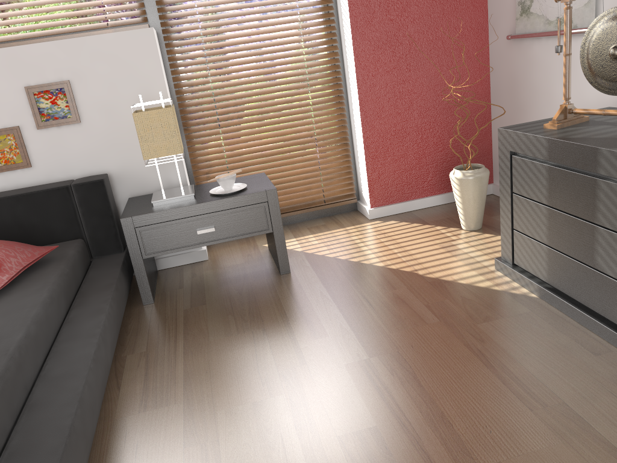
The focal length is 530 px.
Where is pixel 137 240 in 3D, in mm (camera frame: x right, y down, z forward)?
(-758, 39, 2370)

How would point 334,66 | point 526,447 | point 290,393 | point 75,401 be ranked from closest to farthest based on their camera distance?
point 526,447
point 75,401
point 290,393
point 334,66

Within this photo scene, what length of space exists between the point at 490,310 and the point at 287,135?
5.50 feet

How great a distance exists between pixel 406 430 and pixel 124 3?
250 centimetres

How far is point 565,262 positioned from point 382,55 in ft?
5.20

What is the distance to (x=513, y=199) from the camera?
2085 millimetres

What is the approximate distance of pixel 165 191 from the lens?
103 inches

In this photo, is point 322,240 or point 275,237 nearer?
point 275,237

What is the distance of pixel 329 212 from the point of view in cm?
334

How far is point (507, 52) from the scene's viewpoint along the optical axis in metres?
2.88

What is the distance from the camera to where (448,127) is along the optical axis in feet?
10.2

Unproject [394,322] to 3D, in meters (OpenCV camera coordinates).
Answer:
(0.32, 0.34, 1.99)

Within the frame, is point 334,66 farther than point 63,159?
Yes

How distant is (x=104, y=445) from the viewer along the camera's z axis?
156 centimetres

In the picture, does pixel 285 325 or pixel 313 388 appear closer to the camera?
pixel 313 388

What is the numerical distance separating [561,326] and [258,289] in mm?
1260

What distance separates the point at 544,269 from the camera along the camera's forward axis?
1.98 m

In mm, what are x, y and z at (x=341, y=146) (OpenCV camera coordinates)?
(200, -511, 3201)

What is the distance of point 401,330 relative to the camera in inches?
76.0

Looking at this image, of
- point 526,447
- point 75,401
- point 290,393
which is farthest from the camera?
point 290,393

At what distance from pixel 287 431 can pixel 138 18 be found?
225 centimetres

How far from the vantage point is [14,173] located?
102 inches

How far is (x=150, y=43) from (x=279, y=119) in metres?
0.83
